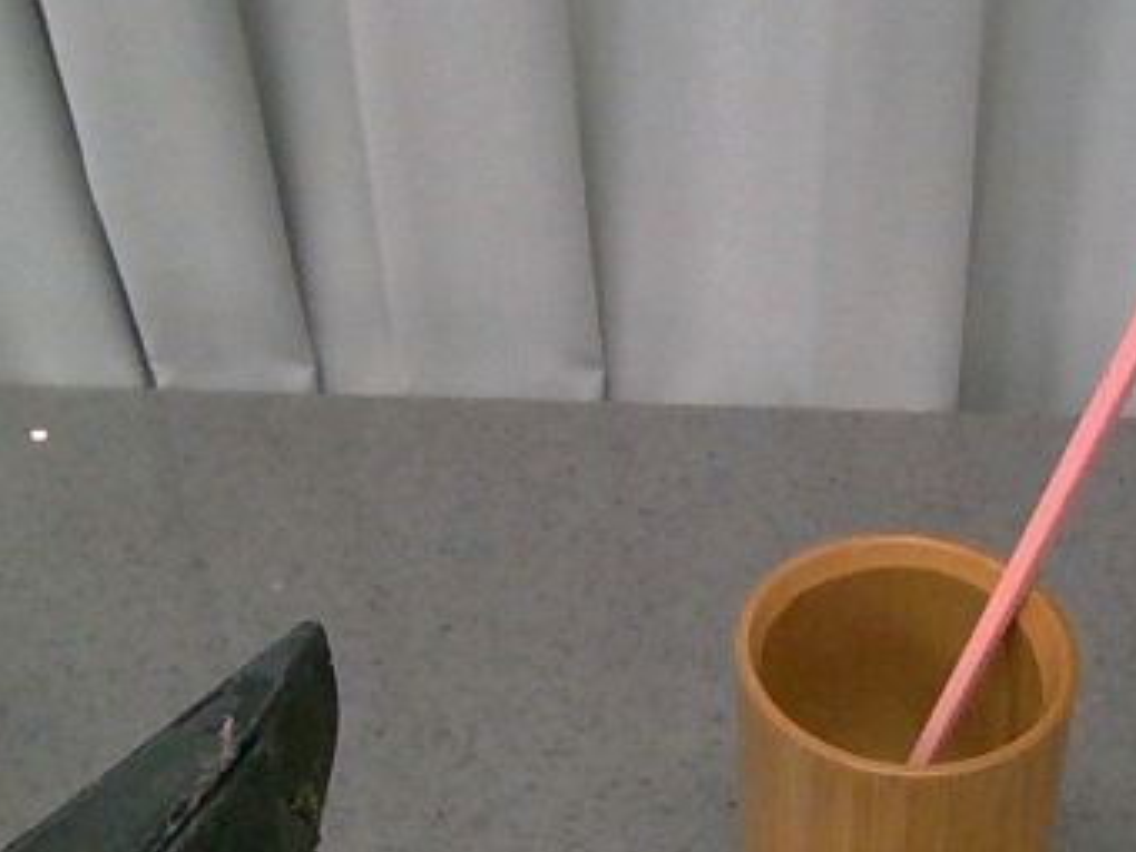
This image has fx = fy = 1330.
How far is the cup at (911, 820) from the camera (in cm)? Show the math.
Actual size ≈ 7.4 cm
Endpoints: (743, 820), (1054, 820)
Size in the image = 1054 − 743 = 311 px
Depth = focal length × actual size ÷ size in the image = 1330 × 7.4 ÷ 311 = 31.6 cm
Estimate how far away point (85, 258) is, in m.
0.620
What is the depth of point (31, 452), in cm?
60.8
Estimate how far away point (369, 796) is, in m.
0.441
